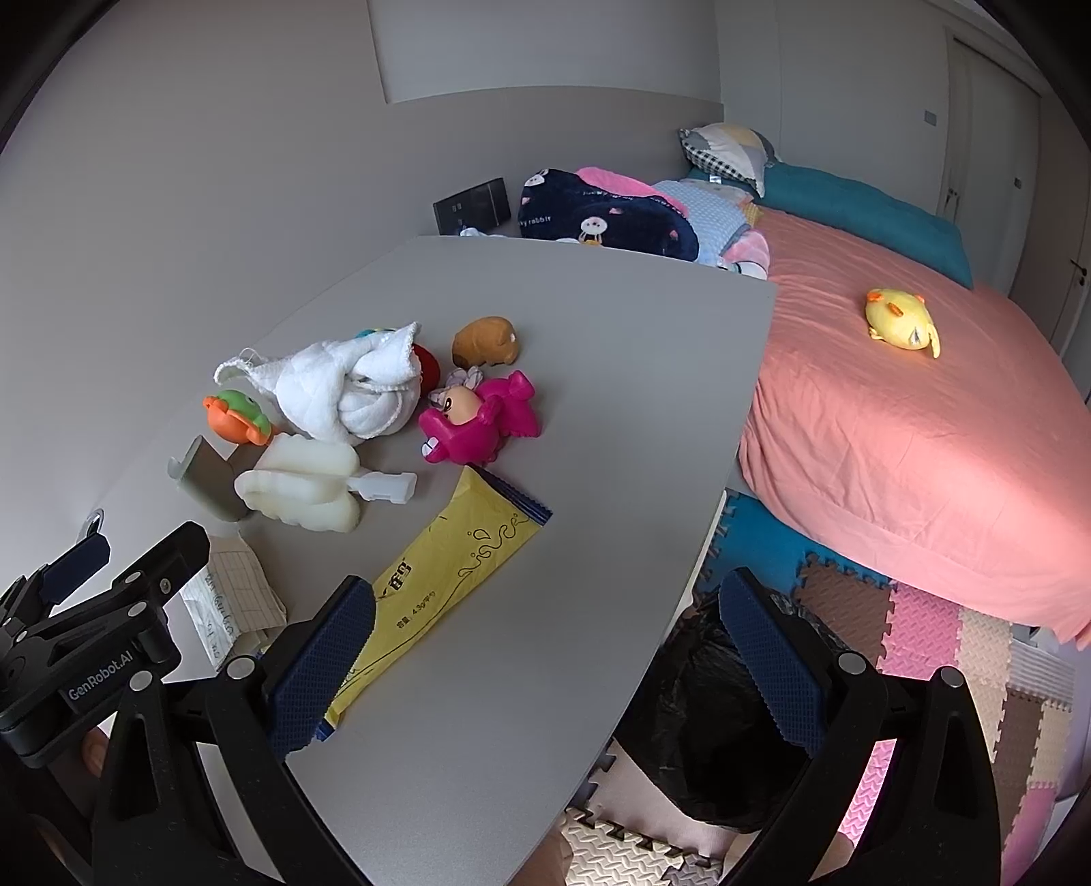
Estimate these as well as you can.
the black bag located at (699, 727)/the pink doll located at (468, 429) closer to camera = The pink doll.
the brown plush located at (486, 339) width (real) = 4.4cm.
